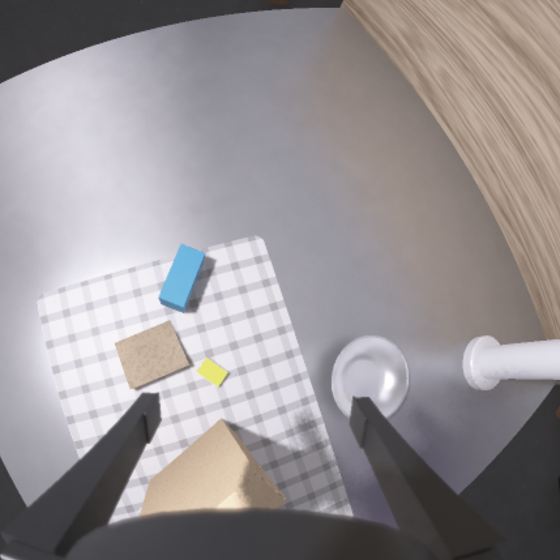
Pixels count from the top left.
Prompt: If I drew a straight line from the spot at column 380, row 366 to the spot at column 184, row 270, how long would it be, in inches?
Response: 11.3 in

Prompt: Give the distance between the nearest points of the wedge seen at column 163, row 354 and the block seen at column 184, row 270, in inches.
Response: 0.5 in

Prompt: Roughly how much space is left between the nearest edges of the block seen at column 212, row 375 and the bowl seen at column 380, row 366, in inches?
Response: 4.9 in

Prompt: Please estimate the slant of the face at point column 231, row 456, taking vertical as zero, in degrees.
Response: 0 degrees

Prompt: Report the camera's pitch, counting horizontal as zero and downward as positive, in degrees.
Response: 70 degrees

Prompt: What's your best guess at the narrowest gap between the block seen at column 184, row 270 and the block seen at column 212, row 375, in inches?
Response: 2.4 in

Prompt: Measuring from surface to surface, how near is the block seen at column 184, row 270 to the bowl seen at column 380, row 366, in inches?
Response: 7.6 in

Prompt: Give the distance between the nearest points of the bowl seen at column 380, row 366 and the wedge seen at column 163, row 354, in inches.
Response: 6.7 in

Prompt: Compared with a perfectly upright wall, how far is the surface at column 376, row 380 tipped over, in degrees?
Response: 88 degrees

